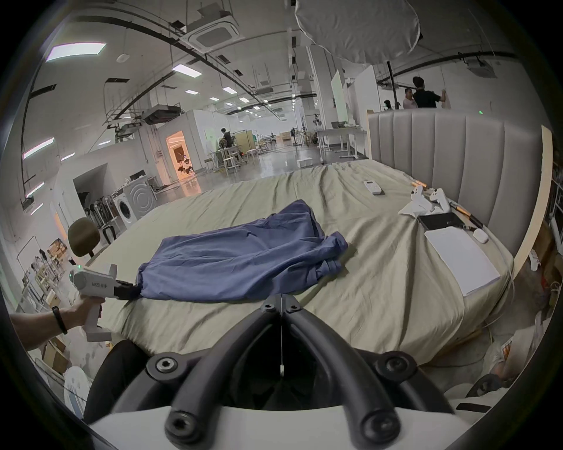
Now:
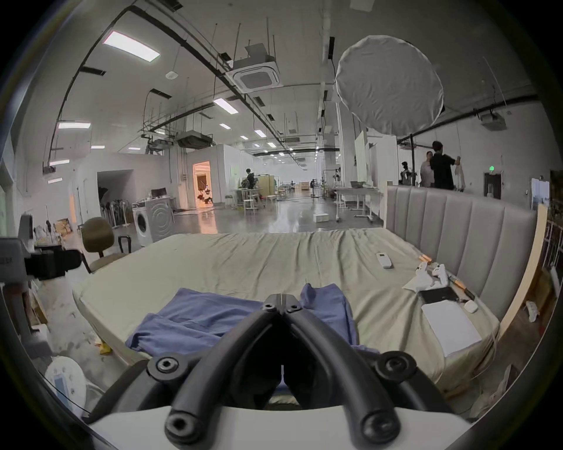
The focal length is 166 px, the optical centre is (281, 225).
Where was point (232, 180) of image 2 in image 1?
[209, 144]
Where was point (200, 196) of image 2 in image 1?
[180, 168]
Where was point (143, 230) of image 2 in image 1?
[128, 216]
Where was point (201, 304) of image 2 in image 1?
[173, 264]
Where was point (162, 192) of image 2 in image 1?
[140, 175]
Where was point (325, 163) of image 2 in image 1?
[303, 109]
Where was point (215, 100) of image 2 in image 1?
[175, 68]
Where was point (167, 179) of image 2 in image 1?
[143, 160]
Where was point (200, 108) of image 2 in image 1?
[161, 80]
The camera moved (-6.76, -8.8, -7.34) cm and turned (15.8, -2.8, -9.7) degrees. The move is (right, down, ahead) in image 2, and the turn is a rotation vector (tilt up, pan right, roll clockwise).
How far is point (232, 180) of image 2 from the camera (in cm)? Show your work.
In image 1: (209, 144)
Lens distortion: too large to triangulate
Depth: about 731.8 cm
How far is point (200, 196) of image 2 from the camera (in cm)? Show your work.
In image 1: (180, 168)
Lens distortion: too large to triangulate
Depth: about 717.4 cm
